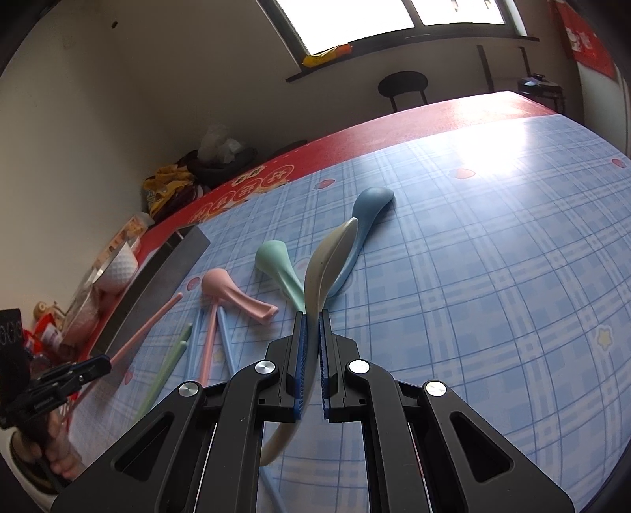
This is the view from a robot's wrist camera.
(1) Is the distance from the camera to point (315, 449) greater than the distance to point (474, 288)? Reply YES or NO.
Solution: NO
(2) the camera and point (190, 228) more than 0.2 m apart? Reply YES or NO.
Solution: YES
(3) In three-dimensional space, how far apart are point (474, 288) and point (218, 322)? Tell me briefly.
Solution: The 3D distance between point (474, 288) and point (218, 322) comes to 0.216 m.
(4) Determine the distance from point (286, 360) to point (315, 449). Tell me briefly.
Solution: distance from point (286, 360) to point (315, 449) is roughly 0.071 m
(5) What's the camera depth reading for point (377, 131)? Tell me briefly.
Solution: In this image, the depth of point (377, 131) is roughly 0.397 m.
